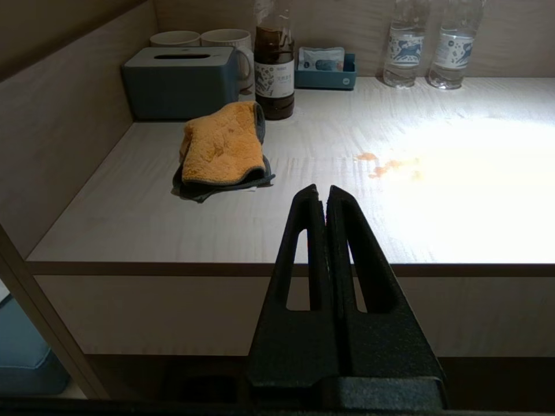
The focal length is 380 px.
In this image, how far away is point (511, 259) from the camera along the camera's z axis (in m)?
0.358

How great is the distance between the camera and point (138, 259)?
0.371 metres

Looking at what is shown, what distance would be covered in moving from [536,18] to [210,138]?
0.667 metres

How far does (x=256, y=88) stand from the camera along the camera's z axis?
0.596 m

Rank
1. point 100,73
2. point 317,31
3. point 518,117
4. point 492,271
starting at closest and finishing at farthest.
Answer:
1. point 492,271
2. point 100,73
3. point 518,117
4. point 317,31

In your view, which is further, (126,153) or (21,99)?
(126,153)

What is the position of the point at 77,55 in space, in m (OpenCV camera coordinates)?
(-0.241, -0.184, 0.462)

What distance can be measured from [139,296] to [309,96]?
466 mm

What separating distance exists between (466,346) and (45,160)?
0.524 meters

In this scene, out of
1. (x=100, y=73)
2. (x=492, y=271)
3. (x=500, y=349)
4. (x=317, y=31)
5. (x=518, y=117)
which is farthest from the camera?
(x=317, y=31)

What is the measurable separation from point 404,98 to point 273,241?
443mm

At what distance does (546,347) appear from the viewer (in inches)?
17.37

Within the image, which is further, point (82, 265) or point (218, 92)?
point (218, 92)

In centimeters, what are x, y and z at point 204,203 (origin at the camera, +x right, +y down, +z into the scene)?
(-8.5, -0.6, 44.4)

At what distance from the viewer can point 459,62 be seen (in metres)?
0.681

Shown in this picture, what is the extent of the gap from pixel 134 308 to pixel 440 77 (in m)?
0.656

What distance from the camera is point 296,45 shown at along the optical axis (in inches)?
29.07

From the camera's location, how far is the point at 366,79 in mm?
755

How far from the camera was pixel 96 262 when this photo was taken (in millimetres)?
370

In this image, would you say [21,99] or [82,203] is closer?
[21,99]

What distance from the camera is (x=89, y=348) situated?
17.96 inches

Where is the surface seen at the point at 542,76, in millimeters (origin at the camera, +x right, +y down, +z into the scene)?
(542, -269, 751)

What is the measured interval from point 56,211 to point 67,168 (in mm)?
55
